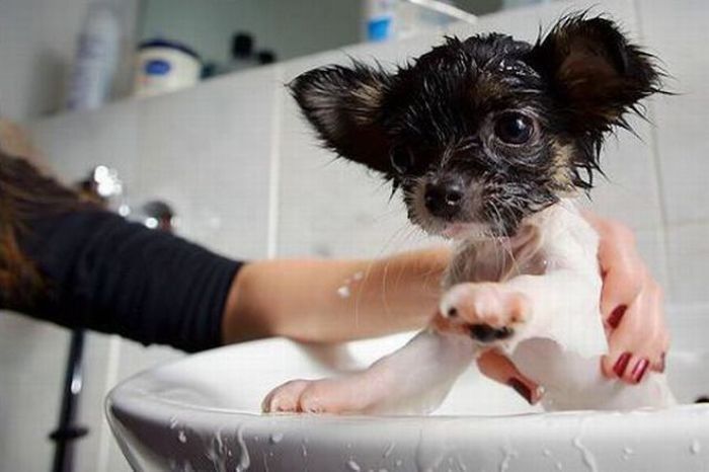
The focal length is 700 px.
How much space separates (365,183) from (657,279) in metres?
0.22

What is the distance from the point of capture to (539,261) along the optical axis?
260 millimetres

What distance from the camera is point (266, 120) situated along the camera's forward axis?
0.56m

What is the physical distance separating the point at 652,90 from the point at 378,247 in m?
0.24

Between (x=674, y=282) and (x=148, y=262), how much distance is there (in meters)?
0.45

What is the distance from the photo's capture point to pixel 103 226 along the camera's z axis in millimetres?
670

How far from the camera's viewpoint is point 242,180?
0.69 m

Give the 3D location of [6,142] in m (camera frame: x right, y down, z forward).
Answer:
(-0.34, -0.09, 0.69)

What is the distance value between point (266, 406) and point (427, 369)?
85mm

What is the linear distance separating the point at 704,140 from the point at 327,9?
0.17 m

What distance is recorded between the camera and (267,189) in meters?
0.64

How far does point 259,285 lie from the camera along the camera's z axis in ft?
2.03

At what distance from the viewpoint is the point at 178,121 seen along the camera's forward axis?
2.24 feet

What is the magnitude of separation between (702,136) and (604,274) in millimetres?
82

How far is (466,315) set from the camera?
0.22 meters

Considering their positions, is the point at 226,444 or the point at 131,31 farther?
the point at 131,31

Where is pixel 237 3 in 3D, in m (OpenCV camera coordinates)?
(-0.07, -0.14, 0.42)

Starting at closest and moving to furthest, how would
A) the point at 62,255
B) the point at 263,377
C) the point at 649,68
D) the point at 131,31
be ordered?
the point at 649,68
the point at 263,377
the point at 62,255
the point at 131,31

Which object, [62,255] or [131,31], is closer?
[62,255]

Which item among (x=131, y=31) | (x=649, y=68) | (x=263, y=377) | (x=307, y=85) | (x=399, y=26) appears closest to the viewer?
(x=649, y=68)

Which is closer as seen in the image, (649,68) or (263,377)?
(649,68)

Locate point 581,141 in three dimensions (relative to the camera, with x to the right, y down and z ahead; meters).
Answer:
(0.07, -0.03, 0.22)

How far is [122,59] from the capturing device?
2.97ft
